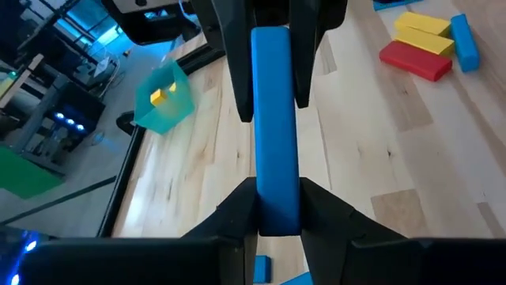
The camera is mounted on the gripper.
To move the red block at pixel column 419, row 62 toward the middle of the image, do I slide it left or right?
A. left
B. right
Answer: A
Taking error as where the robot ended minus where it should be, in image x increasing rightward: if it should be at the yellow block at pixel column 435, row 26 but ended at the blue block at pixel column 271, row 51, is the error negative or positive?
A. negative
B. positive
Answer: A
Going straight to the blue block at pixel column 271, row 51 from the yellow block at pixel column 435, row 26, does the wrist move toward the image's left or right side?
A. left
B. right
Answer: A
